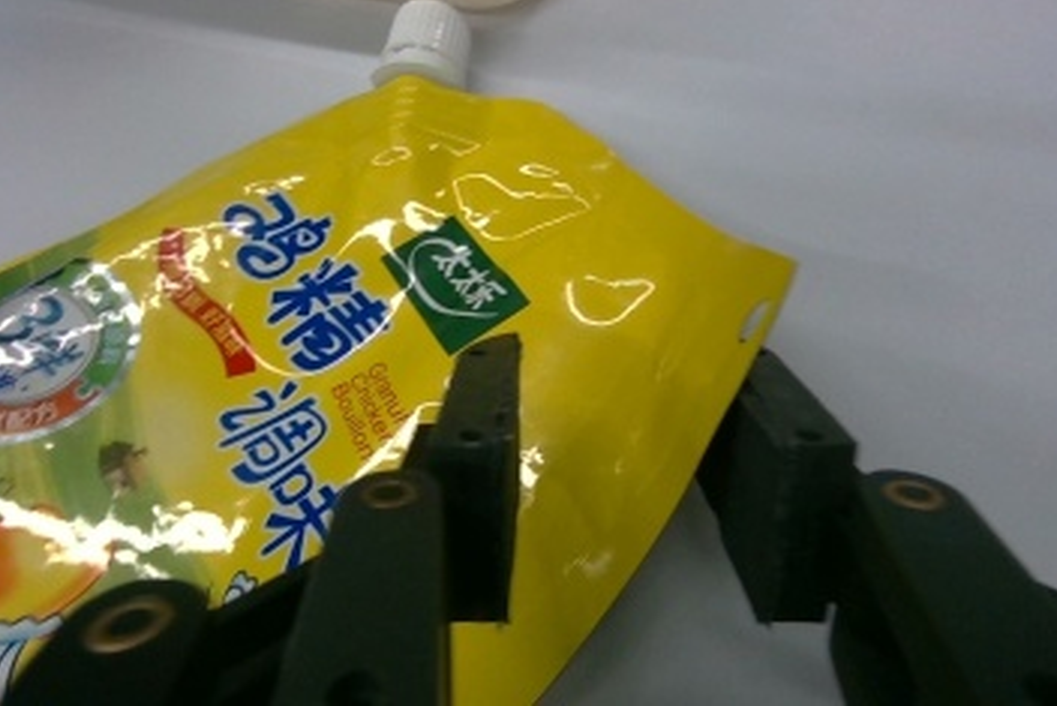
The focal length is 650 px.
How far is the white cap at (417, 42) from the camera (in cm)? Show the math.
True span ~ 1.9 cm
Edges: (388, 42), (469, 42)
Span in the image = 469 - 388 = 81 px
Distance = focal length * true span / span in the image = 650 * 1.9 / 81 = 15.2 cm
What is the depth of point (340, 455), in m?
0.123
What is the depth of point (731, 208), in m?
0.140
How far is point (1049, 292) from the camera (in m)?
0.121
